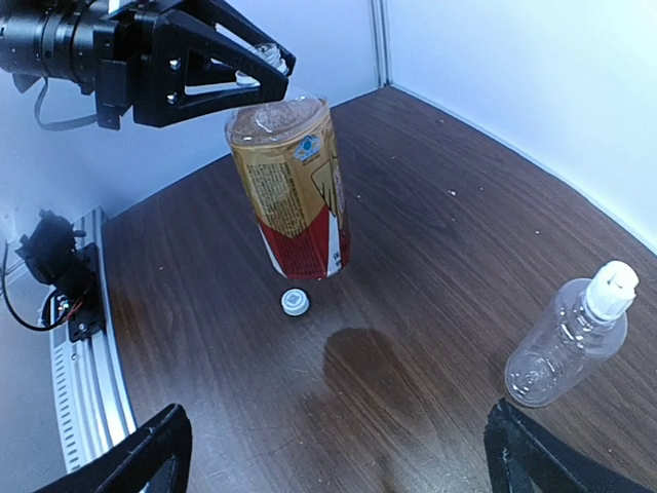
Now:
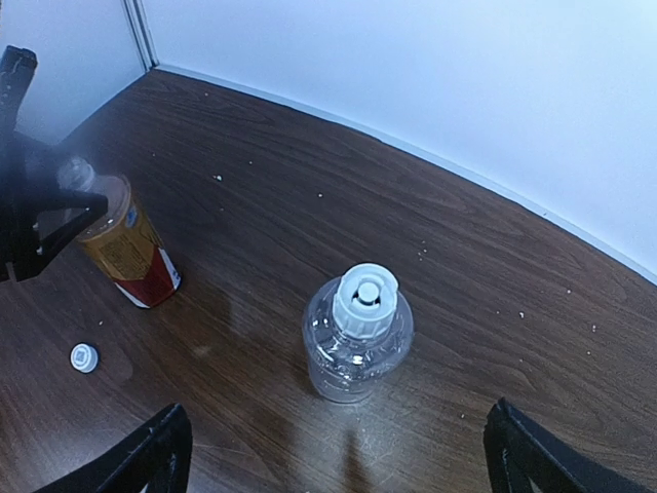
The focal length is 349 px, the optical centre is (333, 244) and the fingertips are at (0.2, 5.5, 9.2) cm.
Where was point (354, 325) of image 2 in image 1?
[607, 301]
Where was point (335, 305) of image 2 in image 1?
[590, 287]
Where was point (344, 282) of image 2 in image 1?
[601, 271]
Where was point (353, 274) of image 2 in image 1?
[608, 266]
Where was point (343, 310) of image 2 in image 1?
[598, 291]
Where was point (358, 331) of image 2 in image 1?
[606, 309]
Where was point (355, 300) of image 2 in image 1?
[610, 283]
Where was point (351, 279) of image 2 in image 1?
[607, 269]
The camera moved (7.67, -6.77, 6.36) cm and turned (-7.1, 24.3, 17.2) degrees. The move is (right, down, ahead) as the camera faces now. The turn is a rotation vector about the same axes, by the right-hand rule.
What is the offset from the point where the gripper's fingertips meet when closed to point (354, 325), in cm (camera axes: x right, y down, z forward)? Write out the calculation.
Match in image 1: (607, 301)
Lens distortion: significant, but it mostly cancels in the depth
With the camera's turn undone = (607, 301) rotated by (7.1, -24.3, -17.2) degrees = (418, 203)
Shift in y = 203 - 325 = -122 px
Pixels from centre = 203 - 244 = -41 px
Depth = (focal length × move down - pixels from centre × move ahead) / shift = (349 × (-6.77) - (-41) × 6.36) / (-122) = (-2362.73 - (-260.76)) / (-122) = -2101.97 / (-122) = 17.2 cm
Right of the camera = (x - centre x) × depth / focal length = (354 - 333) × 17.2 / 349 = 1.0 cm
Down from the camera = (y - centre y) × depth / focal length = (325 - 244) × 17.2 / 349 = 4.0 cm
From the fingertips = (right, down, depth) - fingertips = (1.0, 4.0, 17.2) - (0.2, 5.5, 9.2) = (0.8, -1.5, 8.0) cm
Is that point where the fingertips would close? no
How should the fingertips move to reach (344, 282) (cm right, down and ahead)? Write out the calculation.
Match in image 1: (601, 271)
Lens distortion: too large to triangulate
Estimated depth ≈ 17.0 cm
Right of the camera = (x - centre x) × depth / focal length = (344 - 333) × 17.0 / 349 = 0.5 cm
Down from the camera = (y - centre y) × depth / focal length = (282 - 244) × 17.0 / 349 = 1.9 cm
From the fingertips = (right, down, depth) - fingertips = (0.5, 1.9, 17.0) - (0.2, 5.5, 9.2) = (0.3, -3.6, 7.8) cm
Is that point where the fingertips would close? no
